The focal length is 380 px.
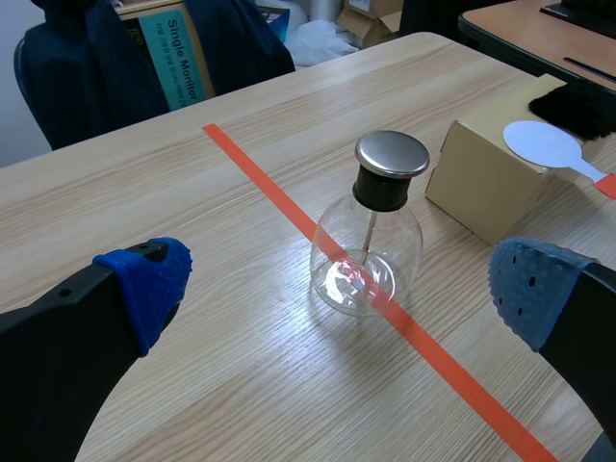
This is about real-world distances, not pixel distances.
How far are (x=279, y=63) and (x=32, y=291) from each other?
56.7 cm

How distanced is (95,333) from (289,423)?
23.8cm

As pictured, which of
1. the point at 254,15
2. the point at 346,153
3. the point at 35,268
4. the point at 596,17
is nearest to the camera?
the point at 35,268

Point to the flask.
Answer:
(365, 252)

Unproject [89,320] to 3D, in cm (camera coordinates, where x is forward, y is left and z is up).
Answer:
(7.5, 4.5, -1.6)

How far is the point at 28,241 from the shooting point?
0.39 meters

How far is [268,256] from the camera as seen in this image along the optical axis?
37.9 centimetres

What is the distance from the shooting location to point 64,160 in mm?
469

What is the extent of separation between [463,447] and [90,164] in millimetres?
495

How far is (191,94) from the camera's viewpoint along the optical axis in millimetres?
605

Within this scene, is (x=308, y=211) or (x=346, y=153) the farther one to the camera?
(x=346, y=153)

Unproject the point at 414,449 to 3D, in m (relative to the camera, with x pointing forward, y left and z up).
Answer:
(0.273, -0.075, -0.153)

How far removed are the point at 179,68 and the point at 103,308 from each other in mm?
591

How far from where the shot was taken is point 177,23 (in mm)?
545

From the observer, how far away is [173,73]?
1.888ft

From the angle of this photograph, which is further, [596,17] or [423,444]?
[596,17]

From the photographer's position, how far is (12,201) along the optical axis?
16.60 inches

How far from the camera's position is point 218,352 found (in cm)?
31.5
